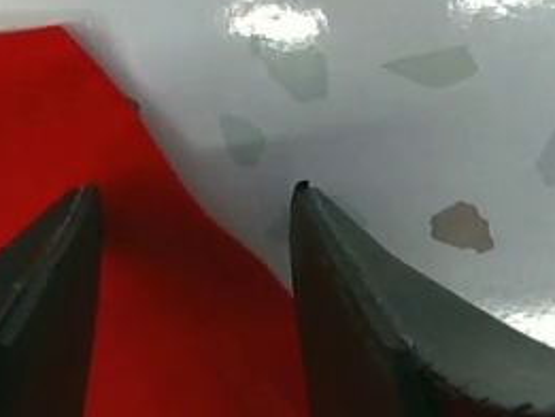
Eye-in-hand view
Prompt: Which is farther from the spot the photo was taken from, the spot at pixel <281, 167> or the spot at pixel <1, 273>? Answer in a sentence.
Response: The spot at pixel <281, 167> is deeper.

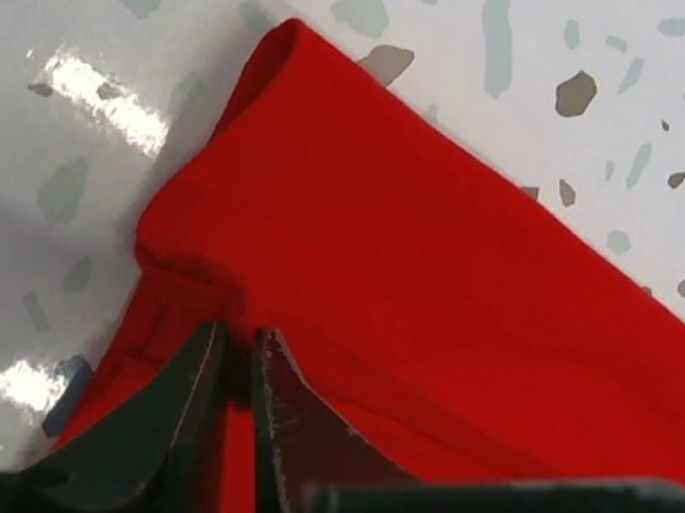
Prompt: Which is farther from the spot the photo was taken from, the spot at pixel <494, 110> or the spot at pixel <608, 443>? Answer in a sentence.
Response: The spot at pixel <608, 443> is deeper.

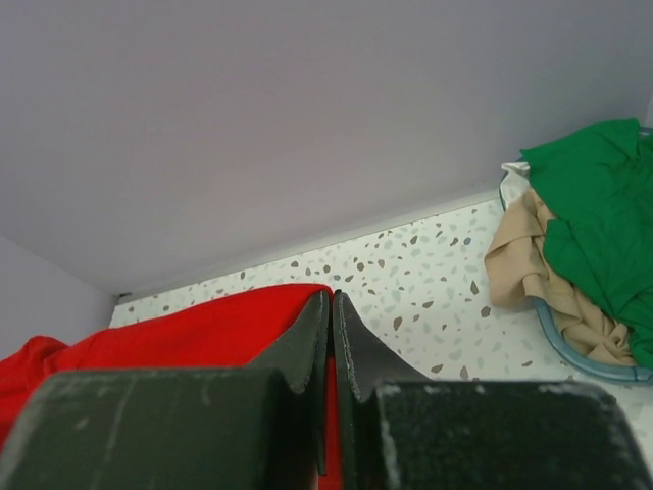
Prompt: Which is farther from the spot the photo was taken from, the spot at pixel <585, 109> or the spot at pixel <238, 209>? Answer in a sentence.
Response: The spot at pixel <238, 209> is deeper.

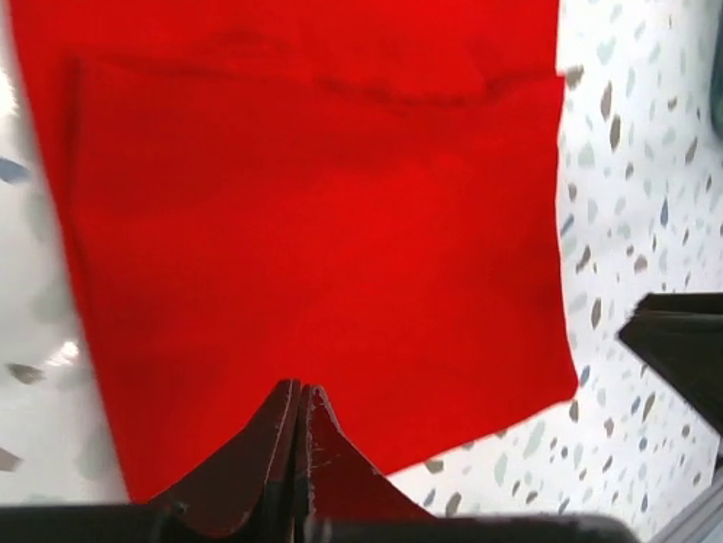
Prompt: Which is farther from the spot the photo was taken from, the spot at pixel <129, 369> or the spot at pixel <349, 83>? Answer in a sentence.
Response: The spot at pixel <349, 83> is deeper.

